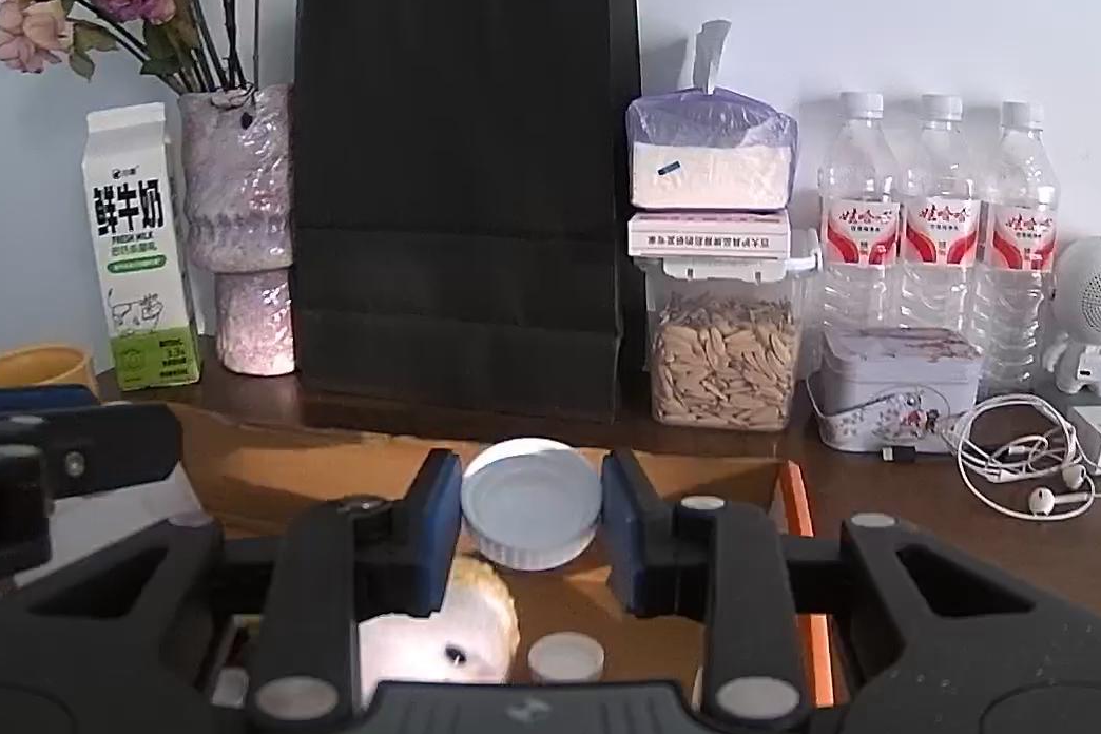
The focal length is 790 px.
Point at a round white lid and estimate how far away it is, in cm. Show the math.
Location: (526, 496)
Endpoints: (530, 438), (530, 570)
Size in the image = 570 - 438 = 132 px
Real size ≈ 2.3 cm
Distance = focal length × real size / size in the image = 790 × 2.3 / 132 = 13.8 cm
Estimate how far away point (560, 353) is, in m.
0.538
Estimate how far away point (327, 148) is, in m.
0.570
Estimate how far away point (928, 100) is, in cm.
50.6
